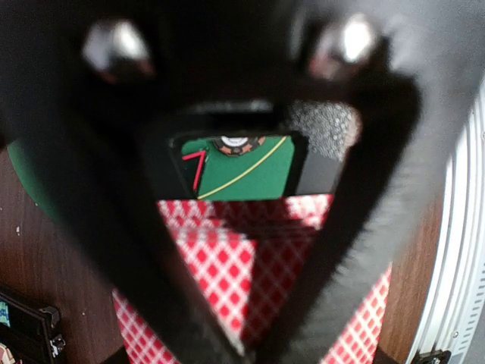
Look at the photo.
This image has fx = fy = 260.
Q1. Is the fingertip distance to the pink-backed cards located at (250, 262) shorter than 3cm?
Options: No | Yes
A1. No

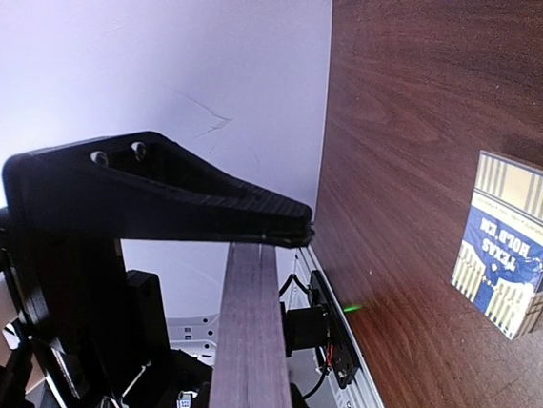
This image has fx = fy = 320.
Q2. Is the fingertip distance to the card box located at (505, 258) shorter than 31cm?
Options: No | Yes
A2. Yes

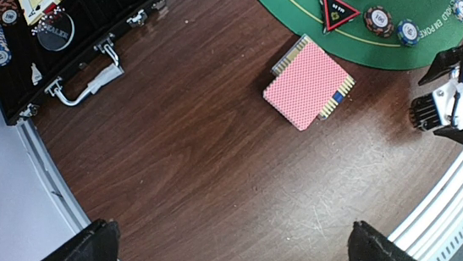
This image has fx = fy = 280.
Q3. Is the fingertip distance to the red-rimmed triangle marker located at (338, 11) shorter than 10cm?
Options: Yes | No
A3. No

